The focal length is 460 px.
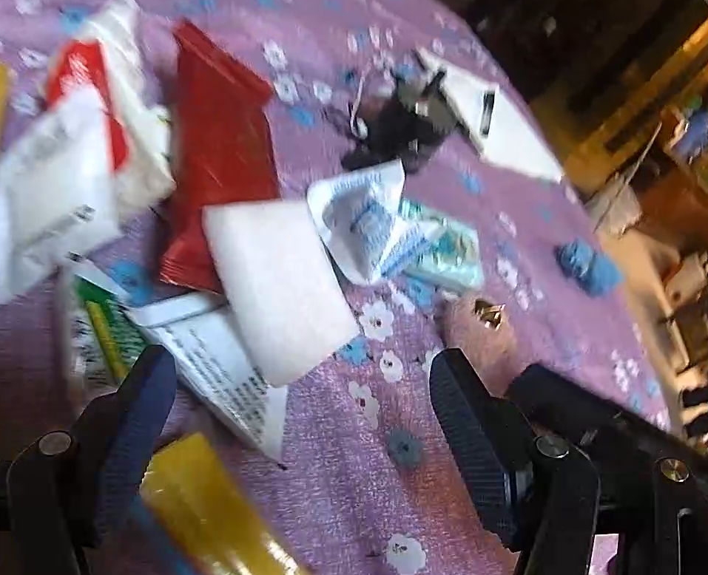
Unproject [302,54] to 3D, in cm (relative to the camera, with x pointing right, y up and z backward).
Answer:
(-4.1, 20.1, -35.5)

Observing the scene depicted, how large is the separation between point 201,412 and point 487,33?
3193mm

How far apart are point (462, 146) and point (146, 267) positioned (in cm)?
33.4

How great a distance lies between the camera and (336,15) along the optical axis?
444 mm

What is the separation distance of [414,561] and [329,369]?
10.6cm

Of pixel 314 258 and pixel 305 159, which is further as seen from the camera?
pixel 305 159

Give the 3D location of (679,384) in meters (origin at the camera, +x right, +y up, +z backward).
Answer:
(2.043, -0.649, -2.264)

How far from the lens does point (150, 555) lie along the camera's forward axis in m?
0.136

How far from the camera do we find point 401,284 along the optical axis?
11.06 inches

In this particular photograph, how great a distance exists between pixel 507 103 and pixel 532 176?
0.150m

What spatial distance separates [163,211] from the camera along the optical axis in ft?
0.691

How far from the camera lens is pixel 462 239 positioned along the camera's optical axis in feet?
1.001

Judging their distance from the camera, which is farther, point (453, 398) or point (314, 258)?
point (314, 258)

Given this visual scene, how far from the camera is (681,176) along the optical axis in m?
2.171

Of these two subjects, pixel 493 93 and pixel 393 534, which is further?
pixel 493 93

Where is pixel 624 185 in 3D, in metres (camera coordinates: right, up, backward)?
(1.412, 0.484, -2.007)

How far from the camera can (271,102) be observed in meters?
0.300

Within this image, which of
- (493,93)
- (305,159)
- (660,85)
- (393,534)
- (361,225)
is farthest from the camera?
(660,85)

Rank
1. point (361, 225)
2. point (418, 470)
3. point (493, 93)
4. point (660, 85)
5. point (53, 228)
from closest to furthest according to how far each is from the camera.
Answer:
point (53, 228) < point (418, 470) < point (361, 225) < point (493, 93) < point (660, 85)

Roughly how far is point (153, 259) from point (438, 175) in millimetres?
253

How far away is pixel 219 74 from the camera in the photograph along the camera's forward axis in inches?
9.05

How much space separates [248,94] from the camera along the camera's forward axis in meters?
0.250

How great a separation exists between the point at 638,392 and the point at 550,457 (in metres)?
0.411
